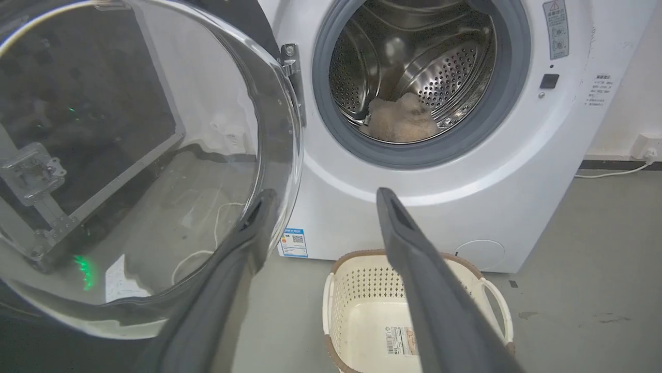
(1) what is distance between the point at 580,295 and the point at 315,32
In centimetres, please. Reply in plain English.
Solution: A straight line from the point at 580,295 to the point at 315,32 would be 82.9 centimetres long.
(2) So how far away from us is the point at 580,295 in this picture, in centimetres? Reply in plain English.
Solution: From where the picture was taken, the point at 580,295 is about 58.3 centimetres away.
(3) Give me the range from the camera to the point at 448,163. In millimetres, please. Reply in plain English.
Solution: The estimated depth of the point at 448,163 from the camera is 483 millimetres.
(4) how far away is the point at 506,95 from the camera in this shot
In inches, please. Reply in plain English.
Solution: Measured from the camera, the point at 506,95 is 15.7 inches away.
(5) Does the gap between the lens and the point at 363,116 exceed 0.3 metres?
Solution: Yes.
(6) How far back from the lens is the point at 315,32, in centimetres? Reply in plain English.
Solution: The point at 315,32 sits 39.3 centimetres from the camera.
